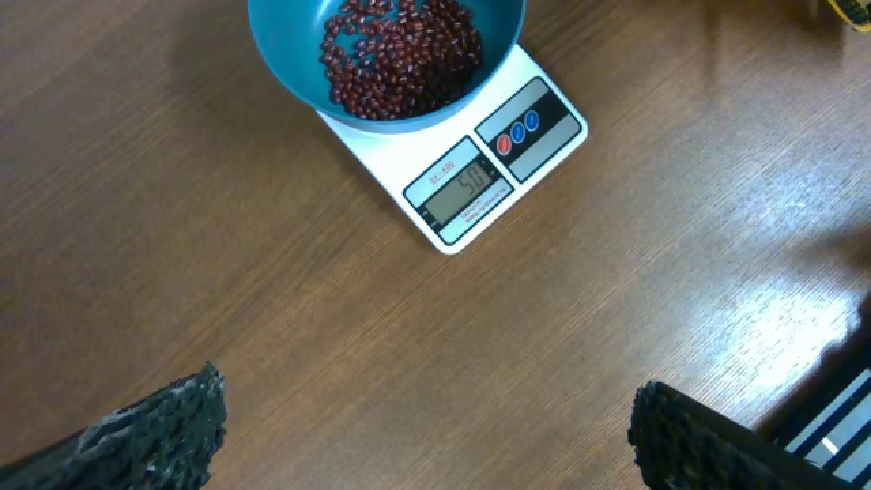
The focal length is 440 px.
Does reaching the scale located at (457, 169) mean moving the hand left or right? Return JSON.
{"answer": "right"}
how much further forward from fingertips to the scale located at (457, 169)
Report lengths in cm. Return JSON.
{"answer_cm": 25.6}
